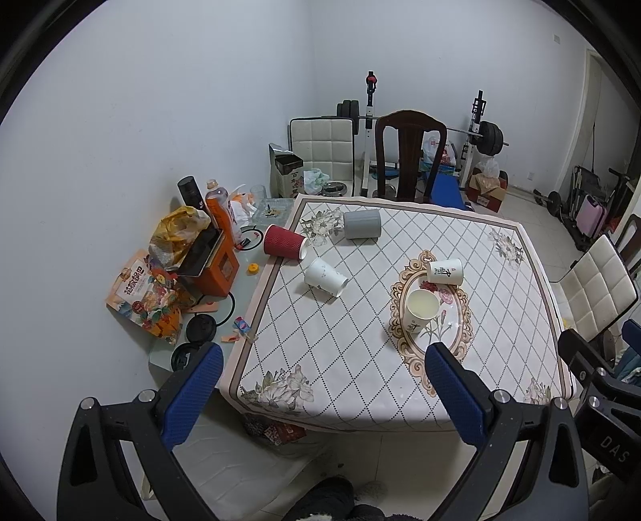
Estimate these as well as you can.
Question: The point at (469, 243) is how far from the camera?
(1) 448 millimetres
(2) 696 millimetres
Answer: (2) 696 millimetres

Question: The point at (365, 109) is how far from the point at (352, 239)?
(1) 1110 millimetres
(2) 1854 millimetres
Answer: (2) 1854 millimetres

Question: Estimate depth: the point at (365, 109).
(1) 1319 millimetres
(2) 1896 millimetres
Answer: (2) 1896 millimetres

Question: Which is closer to where the photo was taken from, the point at (424, 178) or the point at (352, 239)?
(1) the point at (424, 178)
(2) the point at (352, 239)
Answer: (2) the point at (352, 239)

Question: Estimate depth: the point at (472, 218).
(1) 370 millimetres
(2) 1629 millimetres
(3) 176 millimetres
(4) 777 millimetres
Answer: (4) 777 millimetres

Question: Now find how far the point at (219, 225) is from the point at (469, 243).
(1) 786 millimetres
(2) 392 millimetres
Answer: (1) 786 millimetres

Question: From the camera's viewpoint, is the point at (507, 318) closer in than the point at (219, 225)?
(1) Yes
(2) No
Answer: (1) Yes

